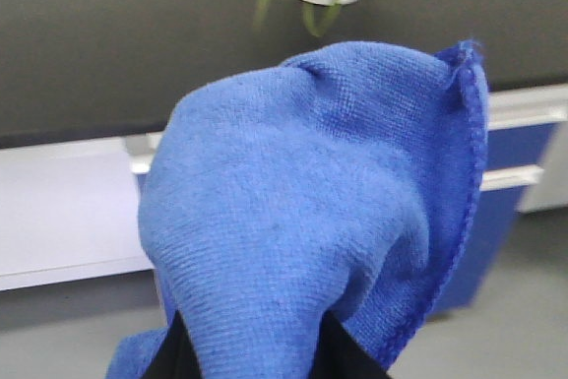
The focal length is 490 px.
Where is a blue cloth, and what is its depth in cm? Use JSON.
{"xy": [313, 182], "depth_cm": 11.3}
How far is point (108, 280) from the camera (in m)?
1.482
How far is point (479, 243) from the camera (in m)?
1.097
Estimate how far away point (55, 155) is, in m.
0.719
